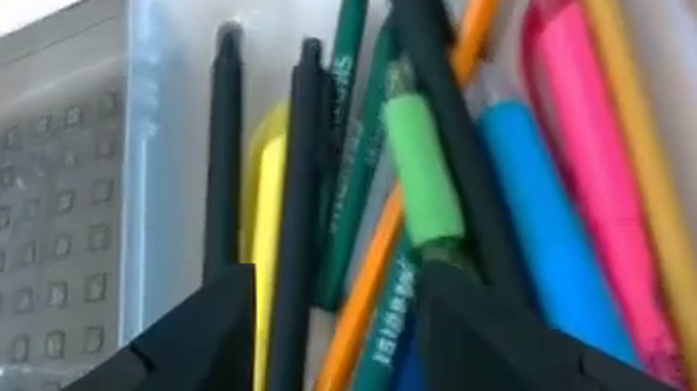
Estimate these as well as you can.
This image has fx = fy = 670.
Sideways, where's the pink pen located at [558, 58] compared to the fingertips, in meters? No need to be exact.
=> 0.05 to the right
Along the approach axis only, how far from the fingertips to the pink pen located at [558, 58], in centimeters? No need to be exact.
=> 5
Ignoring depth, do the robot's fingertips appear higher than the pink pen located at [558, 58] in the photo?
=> no
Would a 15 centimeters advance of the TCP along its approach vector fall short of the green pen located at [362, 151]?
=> no
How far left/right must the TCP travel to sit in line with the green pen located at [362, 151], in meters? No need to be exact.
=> 0.01 to the right
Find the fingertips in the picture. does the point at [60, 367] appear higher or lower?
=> lower
